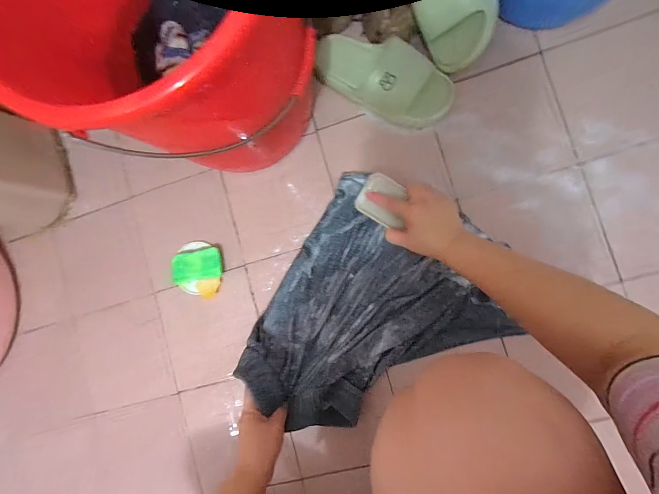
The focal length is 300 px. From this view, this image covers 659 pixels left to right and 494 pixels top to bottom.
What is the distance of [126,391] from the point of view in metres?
0.593

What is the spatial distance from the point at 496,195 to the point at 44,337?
0.938 meters

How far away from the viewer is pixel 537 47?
1.635 ft

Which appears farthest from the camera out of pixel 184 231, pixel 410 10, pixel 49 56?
pixel 184 231

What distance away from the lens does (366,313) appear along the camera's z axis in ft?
1.678

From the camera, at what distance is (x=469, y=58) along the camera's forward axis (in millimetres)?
480

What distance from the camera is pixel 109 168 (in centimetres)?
60.5

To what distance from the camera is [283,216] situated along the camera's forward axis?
1.874 feet

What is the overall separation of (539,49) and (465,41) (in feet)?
0.444

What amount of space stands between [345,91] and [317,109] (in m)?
0.061

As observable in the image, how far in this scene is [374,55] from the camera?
0.488m

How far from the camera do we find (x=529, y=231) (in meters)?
0.507

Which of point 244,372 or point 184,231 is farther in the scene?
point 184,231

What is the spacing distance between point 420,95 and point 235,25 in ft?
1.145

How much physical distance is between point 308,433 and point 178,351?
0.954ft

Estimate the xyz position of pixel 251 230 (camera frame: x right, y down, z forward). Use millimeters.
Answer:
(-151, -31, 577)

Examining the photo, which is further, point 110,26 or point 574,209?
point 574,209

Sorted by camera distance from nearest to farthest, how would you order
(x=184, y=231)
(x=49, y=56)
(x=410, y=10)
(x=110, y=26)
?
1. (x=49, y=56)
2. (x=110, y=26)
3. (x=410, y=10)
4. (x=184, y=231)

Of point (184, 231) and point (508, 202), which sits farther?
point (184, 231)

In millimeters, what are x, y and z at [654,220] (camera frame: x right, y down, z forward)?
(504, -40, 461)

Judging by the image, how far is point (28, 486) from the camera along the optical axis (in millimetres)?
622

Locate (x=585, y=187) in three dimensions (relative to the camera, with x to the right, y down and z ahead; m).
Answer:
(0.419, -0.097, 0.486)

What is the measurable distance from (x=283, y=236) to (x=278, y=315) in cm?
14.8
